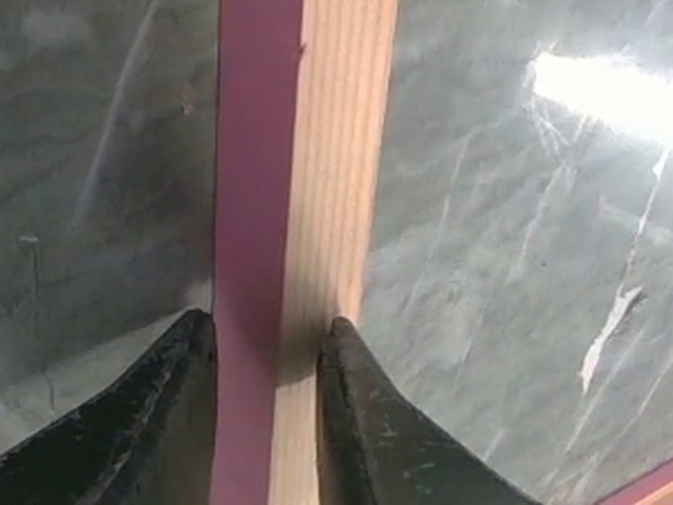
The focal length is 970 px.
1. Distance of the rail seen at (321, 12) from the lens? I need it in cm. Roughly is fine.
13cm.
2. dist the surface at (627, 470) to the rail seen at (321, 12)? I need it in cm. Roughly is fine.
23cm.
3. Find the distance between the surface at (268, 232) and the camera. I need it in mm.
142mm.
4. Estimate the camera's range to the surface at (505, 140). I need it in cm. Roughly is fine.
19cm.
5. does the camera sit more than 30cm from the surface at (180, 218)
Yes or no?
No.
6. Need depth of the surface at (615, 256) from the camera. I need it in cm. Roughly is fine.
23cm.
